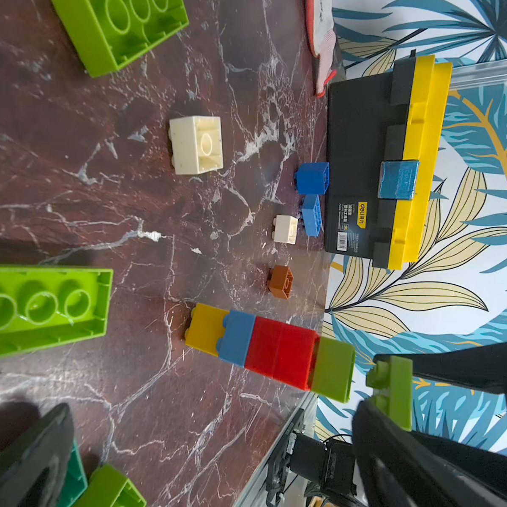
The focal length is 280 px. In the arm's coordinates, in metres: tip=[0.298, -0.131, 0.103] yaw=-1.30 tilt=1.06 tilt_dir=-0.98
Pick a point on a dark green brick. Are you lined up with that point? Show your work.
Dark green brick: at (76, 475)
Spot straight below the gripper: (59, 345)
Offset right in the image ≈ -0.011 m (measured parallel to the ground, though from here the point appears right of the landing spot)
Offset up in the image ≈ -0.050 m
Image right, in the arm's axes = (cos(yaw), sin(yaw)) = (cos(-1.30), sin(-1.30)) = (0.267, -0.964)
Image up, in the arm's axes = (-sin(yaw), cos(yaw)) = (0.964, 0.267)
Move = offset right × image right + offset up × image up = -0.011 × (0.267, -0.964) + (-0.050) × (0.964, 0.267) = (-0.051, -0.003) m
Goal = tip + move = (0.298, -0.131) + (-0.051, -0.003) = (0.247, -0.134) m
Length of the move = √((-0.051)² + (-0.003)²) = 0.051 m
Lined up (within 0.02 m)? 0.051 ≥ 0.02, so no
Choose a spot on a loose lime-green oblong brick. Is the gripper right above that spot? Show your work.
Loose lime-green oblong brick: at (17, 311)
Spot straight below the gripper: (59, 345)
Offset right in the image ≈ -0.020 m
Offset up in the image ≈ 0.025 m
Image right, in the arm's axes = (cos(yaw), sin(yaw)) = (cos(-1.30), sin(-1.30)) = (0.267, -0.964)
Image up, in the arm's axes = (-sin(yaw), cos(yaw)) = (0.964, 0.267)
Move = offset right × image right + offset up × image up = -0.020 × (0.267, -0.964) + 0.025 × (0.964, 0.267) = (0.019, 0.026) m
Goal = tip + move = (0.298, -0.131) + (0.019, 0.026) = (0.317, -0.105) m
Length of the move = √(0.019² + 0.026²) = 0.032 m
Lined up (within 0.02 m)? 0.032 ≥ 0.02, so no
